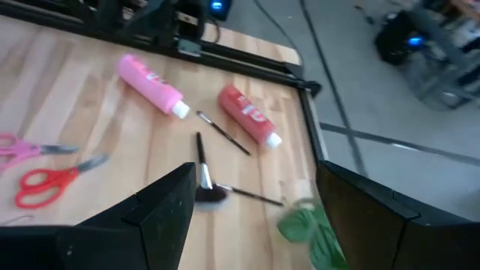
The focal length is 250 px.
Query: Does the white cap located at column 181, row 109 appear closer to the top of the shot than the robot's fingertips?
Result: yes
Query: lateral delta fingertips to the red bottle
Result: left: 1.8 centimetres
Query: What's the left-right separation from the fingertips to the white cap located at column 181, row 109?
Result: left: 12.1 centimetres
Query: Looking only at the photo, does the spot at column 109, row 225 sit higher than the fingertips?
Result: no
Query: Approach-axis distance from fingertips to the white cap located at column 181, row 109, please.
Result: 35.7 centimetres
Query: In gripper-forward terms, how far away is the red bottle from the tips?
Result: 40.5 centimetres
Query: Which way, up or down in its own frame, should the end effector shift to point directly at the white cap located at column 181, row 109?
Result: down
